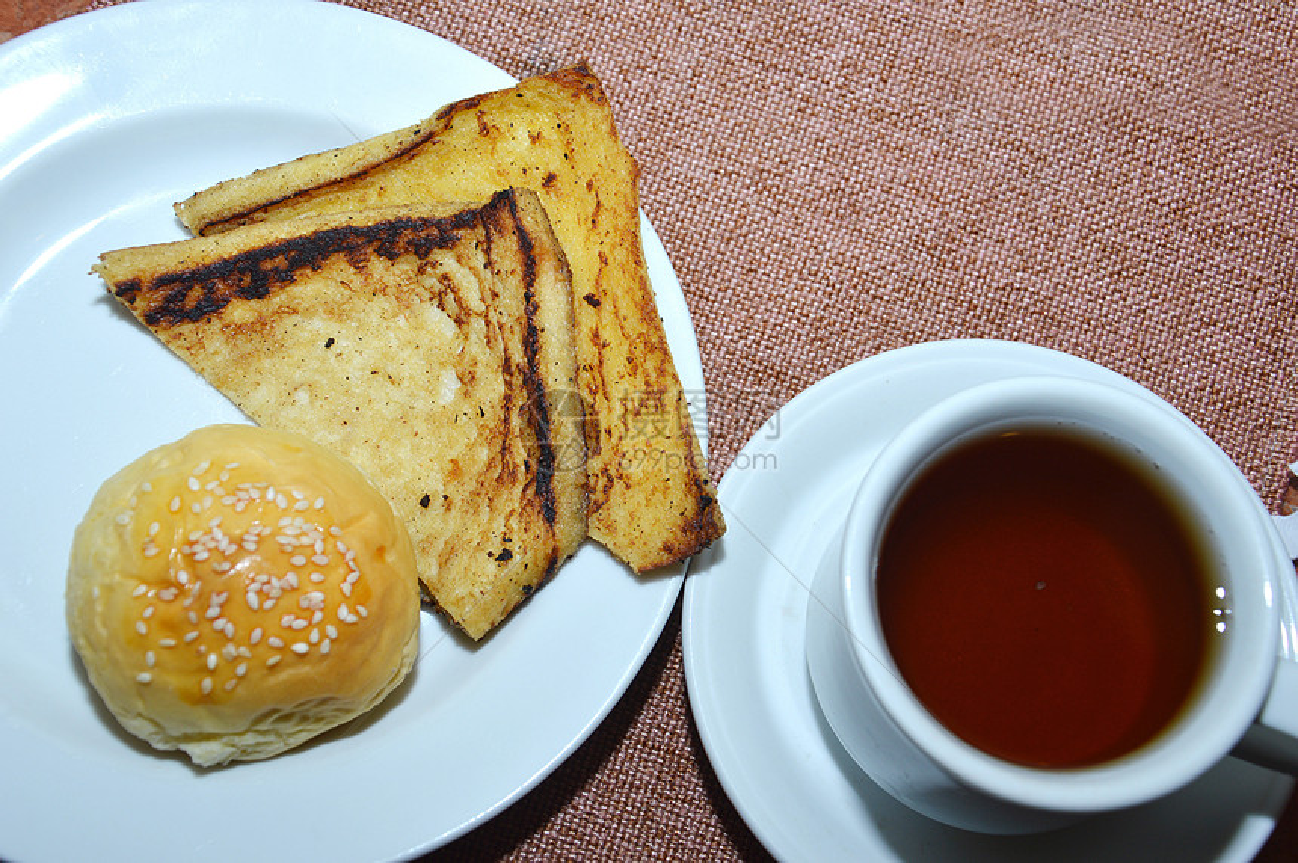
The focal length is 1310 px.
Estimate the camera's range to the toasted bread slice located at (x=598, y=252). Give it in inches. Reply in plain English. The camera is 12.1in from the toasted bread slice located at (x=598, y=252).
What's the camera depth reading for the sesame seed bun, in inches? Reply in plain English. About 11.0in from the camera.
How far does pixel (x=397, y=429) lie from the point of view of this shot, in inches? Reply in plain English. Looks like 11.9in.
